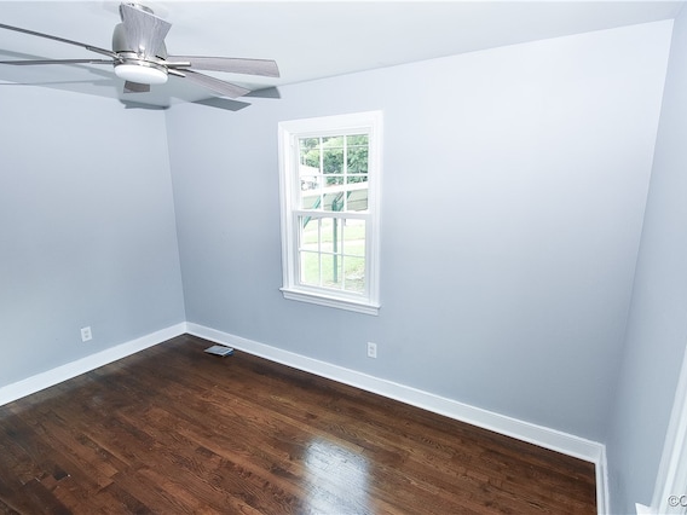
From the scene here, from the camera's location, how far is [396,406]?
102 inches

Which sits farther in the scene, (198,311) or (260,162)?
(198,311)

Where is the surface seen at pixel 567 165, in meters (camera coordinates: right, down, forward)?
(1.19, -0.49, 1.83)

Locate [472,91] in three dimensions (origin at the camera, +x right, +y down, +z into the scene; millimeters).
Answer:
(750, -964, 2021)

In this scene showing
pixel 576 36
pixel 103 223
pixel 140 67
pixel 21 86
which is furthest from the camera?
pixel 103 223

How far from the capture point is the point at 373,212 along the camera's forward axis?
2484 mm

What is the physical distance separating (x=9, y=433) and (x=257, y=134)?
105 inches

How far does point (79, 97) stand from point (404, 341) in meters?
3.19

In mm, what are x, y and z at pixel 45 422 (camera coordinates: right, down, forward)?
(-2037, 1131, 2493)

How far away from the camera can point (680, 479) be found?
0.97 meters

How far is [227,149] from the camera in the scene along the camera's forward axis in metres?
3.12

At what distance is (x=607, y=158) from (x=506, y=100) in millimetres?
604

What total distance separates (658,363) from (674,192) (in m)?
0.62

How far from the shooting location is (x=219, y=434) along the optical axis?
2345mm

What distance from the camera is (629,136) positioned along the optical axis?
1.67 m

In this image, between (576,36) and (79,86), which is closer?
(576,36)

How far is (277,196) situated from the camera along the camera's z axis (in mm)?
2933

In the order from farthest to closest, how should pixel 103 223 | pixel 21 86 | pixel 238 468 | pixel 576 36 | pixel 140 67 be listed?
1. pixel 103 223
2. pixel 21 86
3. pixel 238 468
4. pixel 576 36
5. pixel 140 67

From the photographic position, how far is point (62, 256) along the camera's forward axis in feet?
9.60

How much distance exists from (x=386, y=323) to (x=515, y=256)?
3.37 ft

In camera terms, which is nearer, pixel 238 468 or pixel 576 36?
pixel 576 36

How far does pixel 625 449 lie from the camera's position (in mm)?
1506

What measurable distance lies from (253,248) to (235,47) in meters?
1.63
